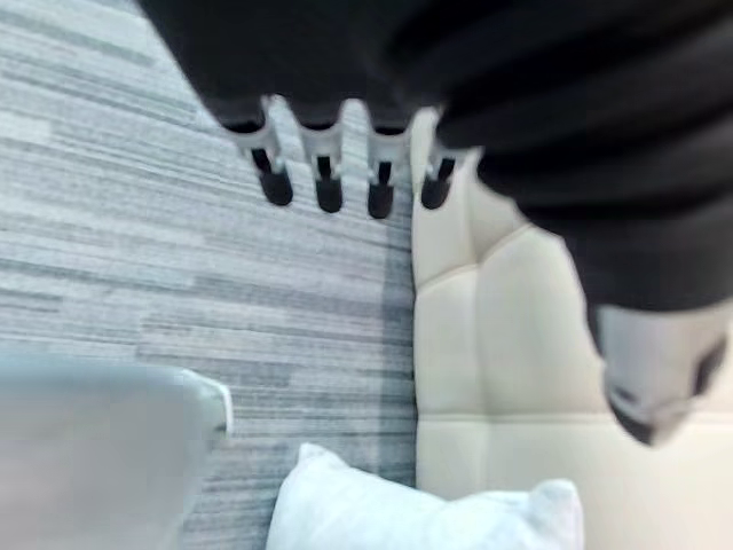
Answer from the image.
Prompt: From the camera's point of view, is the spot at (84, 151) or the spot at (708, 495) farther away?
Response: spot at (84, 151)

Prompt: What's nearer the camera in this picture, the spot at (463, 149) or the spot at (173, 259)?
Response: spot at (463, 149)

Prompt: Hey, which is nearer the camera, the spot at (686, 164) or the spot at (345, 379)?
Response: spot at (686, 164)

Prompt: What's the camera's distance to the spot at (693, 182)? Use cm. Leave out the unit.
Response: 7.7

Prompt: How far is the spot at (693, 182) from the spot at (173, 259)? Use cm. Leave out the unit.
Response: 54.6

